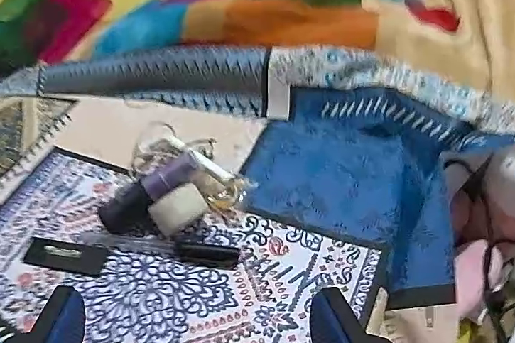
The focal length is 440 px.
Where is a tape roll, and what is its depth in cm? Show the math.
Location: (184, 203)
Opposite edges: (155, 224), (201, 194)
Apparent size = √((201 - 155)² + (224 - 194)²) = 55 px
Actual size ≈ 3.9 cm
Depth = focal length × actual size / apparent size = 440 × 3.9 / 55 = 31.2 cm
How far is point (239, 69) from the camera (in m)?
0.48
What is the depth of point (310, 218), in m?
0.32
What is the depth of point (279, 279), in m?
0.29
